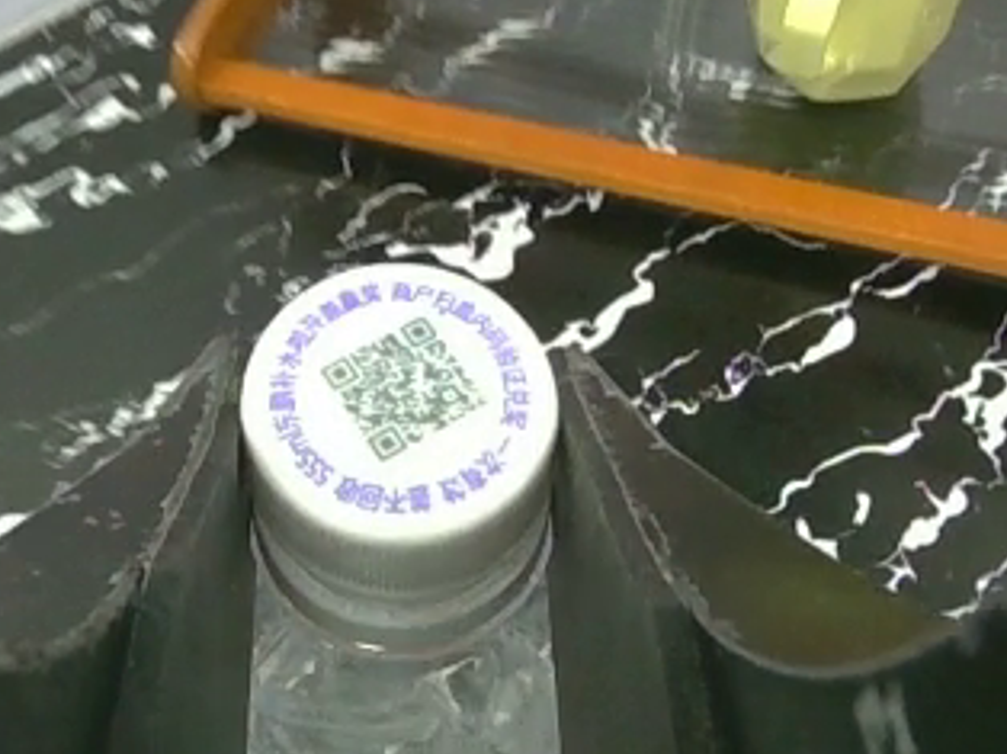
required jaw opening for the white cap near 399,415	2.6 cm
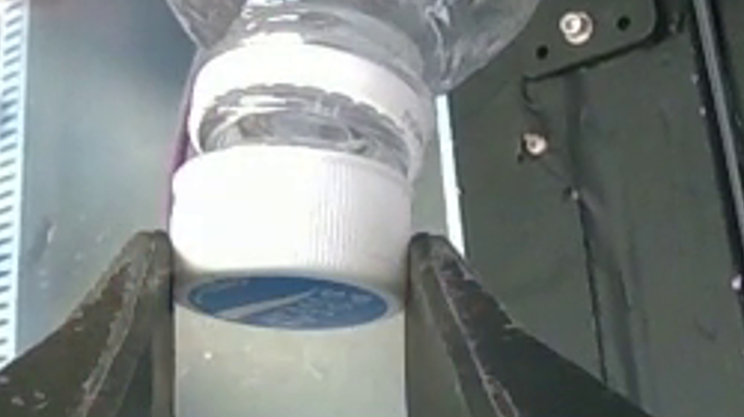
required jaw opening for the small round white plastic cap near 287,236	2.8 cm
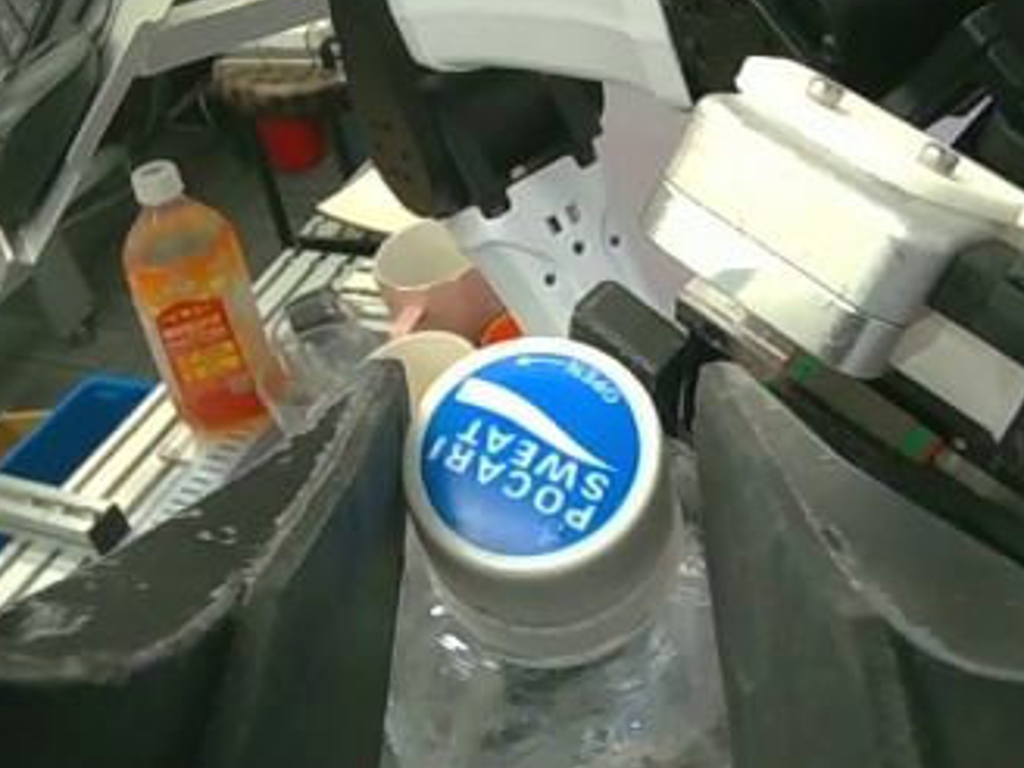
required jaw opening for the bottle near 185,254	7.7 cm
